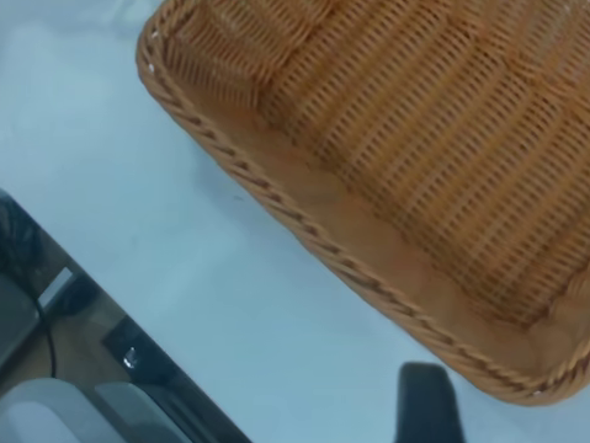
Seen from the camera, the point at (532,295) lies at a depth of 414 mm.
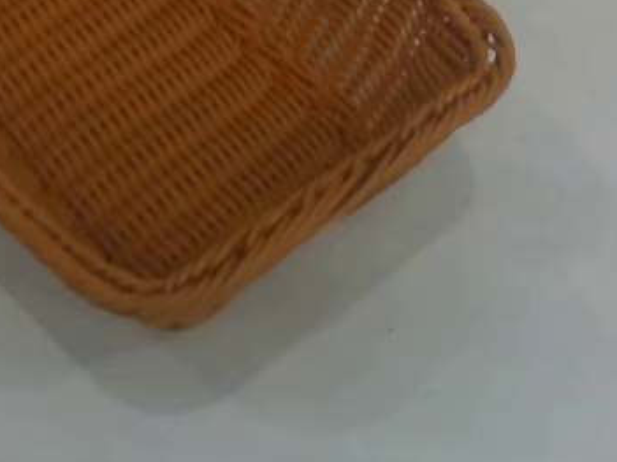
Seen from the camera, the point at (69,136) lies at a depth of 474 mm.
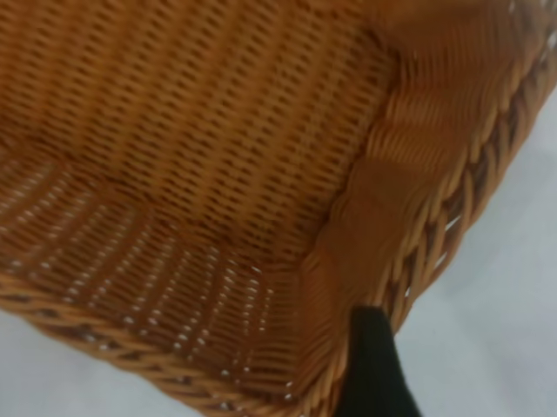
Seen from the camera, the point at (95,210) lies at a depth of 259 mm.
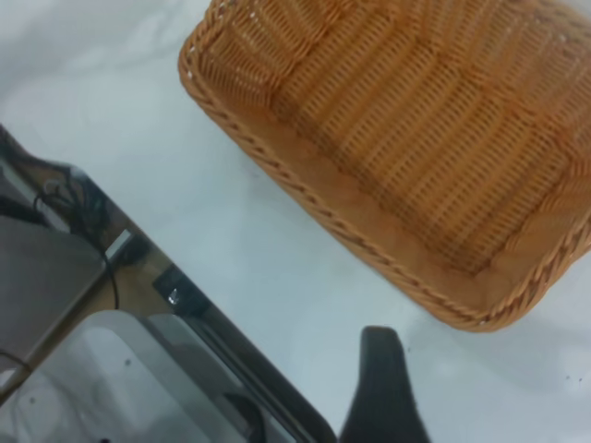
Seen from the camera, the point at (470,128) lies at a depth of 428 mm.
